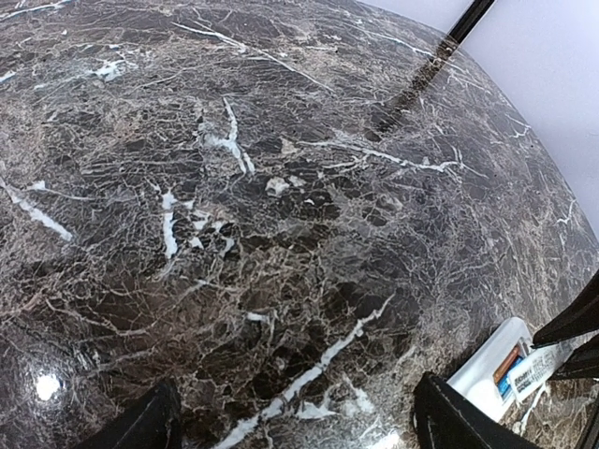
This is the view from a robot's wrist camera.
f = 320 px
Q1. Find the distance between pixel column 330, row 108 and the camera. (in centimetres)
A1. 25.8 cm

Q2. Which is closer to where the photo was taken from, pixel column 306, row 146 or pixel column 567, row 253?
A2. pixel column 306, row 146

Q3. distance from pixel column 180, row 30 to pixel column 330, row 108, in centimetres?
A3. 15.9 cm

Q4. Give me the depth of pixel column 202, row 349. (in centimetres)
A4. 13.7 cm

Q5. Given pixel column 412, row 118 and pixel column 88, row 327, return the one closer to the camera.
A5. pixel column 88, row 327

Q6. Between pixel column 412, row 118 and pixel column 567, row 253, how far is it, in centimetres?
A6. 29.2 cm

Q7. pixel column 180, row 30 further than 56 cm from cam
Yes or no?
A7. no

